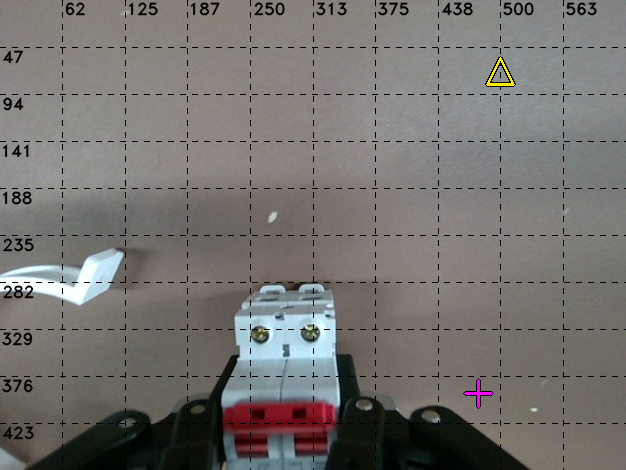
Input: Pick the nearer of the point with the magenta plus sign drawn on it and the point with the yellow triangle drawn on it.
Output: the point with the yellow triangle drawn on it
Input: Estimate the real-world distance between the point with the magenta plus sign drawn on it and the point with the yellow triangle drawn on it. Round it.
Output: roughly 15 cm
